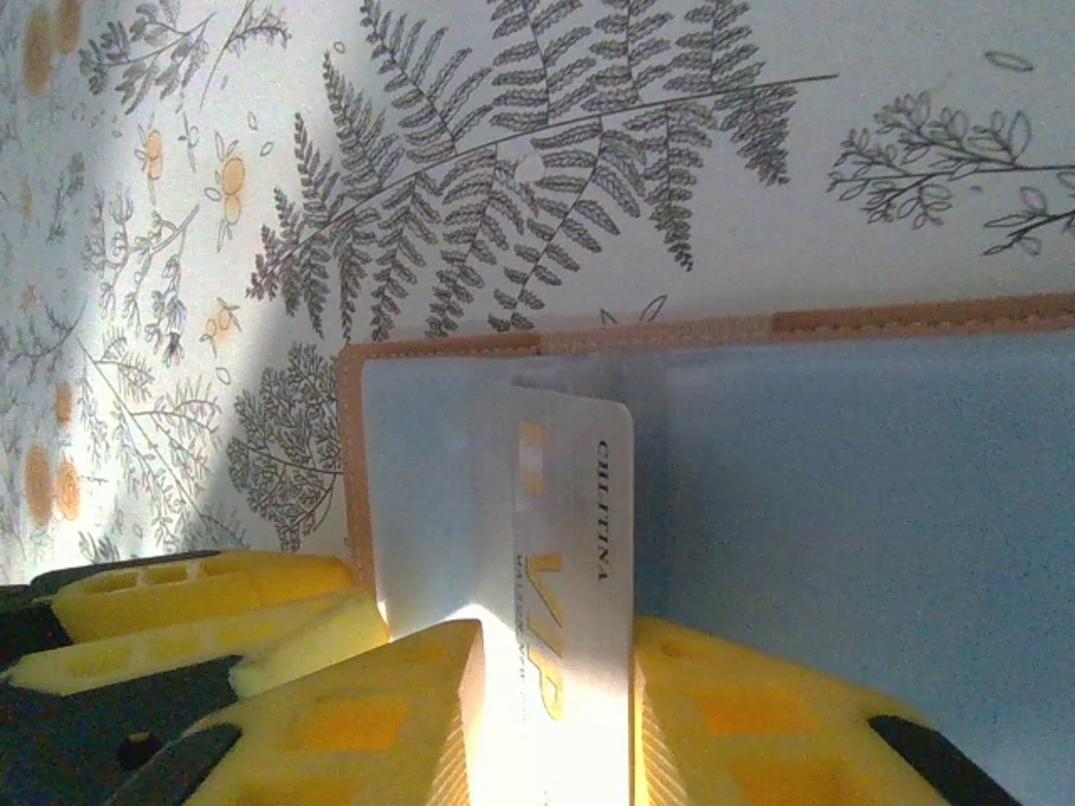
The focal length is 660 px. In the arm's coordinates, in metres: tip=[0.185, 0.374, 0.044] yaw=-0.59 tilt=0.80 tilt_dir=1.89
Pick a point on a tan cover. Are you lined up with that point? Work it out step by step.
Tan cover: pixel (1047, 311)
Where the gripper would land if lowered vertically: (580, 638)
Offset right in the image ≈ 0.057 m
Offset up in the image ≈ 0.046 m
Image right, in the arm's axes = (cos(yaw), sin(yaw)) = (cos(-0.59), sin(-0.59)) = (0.831, -0.556)
Image up, in the arm's axes = (-sin(yaw), cos(yaw)) = (0.556, 0.831)
Move = offset right × image right + offset up × image up = 0.057 × (0.831, -0.556) + 0.046 × (0.556, 0.831) = (0.073, 0.007) m
New position = tip + move = (0.185, 0.374) + (0.073, 0.007) = (0.258, 0.381) m
Distance to move = √(0.073² + 0.007²) = 0.073 m
Lined up (within 0.02 m)? 0.073 ≥ 0.02, so no
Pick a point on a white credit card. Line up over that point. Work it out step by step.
White credit card: pixel (558, 452)
Where the gripper would land if lowered vertically: (580, 638)
Offset right in the image ≈ -0.003 m
Offset up in the image ≈ 0.028 m
Image right, in the arm's axes = (cos(yaw), sin(yaw)) = (cos(-0.59), sin(-0.59)) = (0.831, -0.556)
Image up, in the arm's axes = (-sin(yaw), cos(yaw)) = (0.556, 0.831)
Move = offset right × image right + offset up × image up = -0.003 × (0.831, -0.556) + 0.028 × (0.556, 0.831) = (0.013, 0.025) m
New position = tip + move = (0.185, 0.374) + (0.013, 0.025) = (0.198, 0.399) m
Distance to move = √(0.013² + 0.025²) = 0.028 m
Already lined up (within 0.02 m)? 0.028 ≥ 0.02, so no
